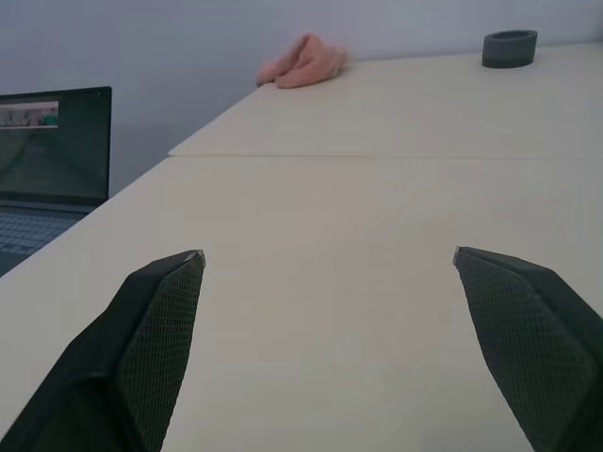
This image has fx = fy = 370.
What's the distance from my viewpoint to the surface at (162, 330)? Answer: Somewhere near 71 mm.
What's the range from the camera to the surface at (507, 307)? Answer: About 78 mm.
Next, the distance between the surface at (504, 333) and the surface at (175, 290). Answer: Straight line: 71 mm.
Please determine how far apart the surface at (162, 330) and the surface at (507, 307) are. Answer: About 70 mm apart.
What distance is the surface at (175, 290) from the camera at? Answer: Its depth is about 80 mm.
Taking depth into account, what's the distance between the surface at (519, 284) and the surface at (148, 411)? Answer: Straight line: 73 mm.
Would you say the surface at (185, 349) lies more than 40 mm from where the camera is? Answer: Yes
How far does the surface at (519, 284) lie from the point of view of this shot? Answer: It's roughly 73 mm from the lens.
